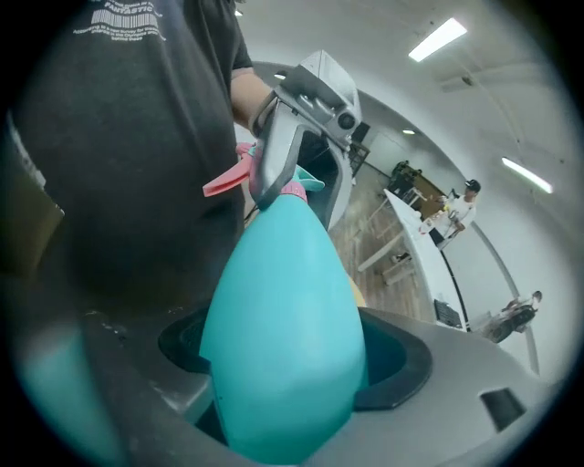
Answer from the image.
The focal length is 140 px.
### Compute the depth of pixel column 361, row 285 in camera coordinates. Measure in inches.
It's about 61 inches away.

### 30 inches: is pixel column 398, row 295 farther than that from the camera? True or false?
True

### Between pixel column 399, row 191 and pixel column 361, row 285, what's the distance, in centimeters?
About 364 centimeters.

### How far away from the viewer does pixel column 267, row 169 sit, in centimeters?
Around 8 centimeters.

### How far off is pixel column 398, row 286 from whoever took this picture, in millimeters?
1714 millimeters from the camera.

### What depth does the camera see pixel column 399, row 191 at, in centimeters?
Close to 349 centimeters.

